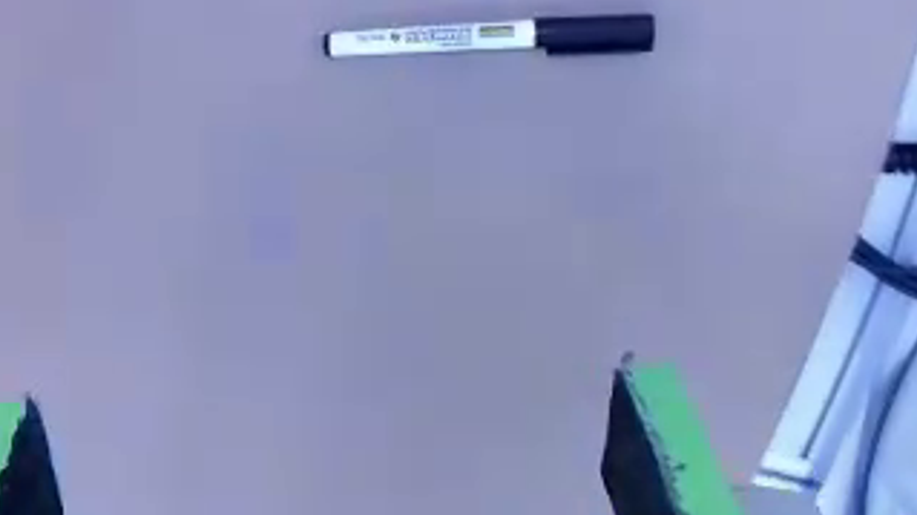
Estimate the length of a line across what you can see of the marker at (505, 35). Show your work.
True span ≈ 13.7 cm
Edge pixels: (326, 37), (653, 34)
Span in the image = √((653 − 326)² + (37 − 34)²) = 327 px
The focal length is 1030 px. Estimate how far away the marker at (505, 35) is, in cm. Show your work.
Depth = focal length × true span ÷ span in the image = 1030 × 13.7 ÷ 327 = 43.2 cm
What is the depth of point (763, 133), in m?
0.419
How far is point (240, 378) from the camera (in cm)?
46.5
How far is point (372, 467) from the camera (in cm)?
46.4
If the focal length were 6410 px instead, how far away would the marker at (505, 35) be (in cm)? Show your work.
Depth = focal length × true span ÷ span in the image = 6410 × 13.7 ÷ 327 = 268.6 cm
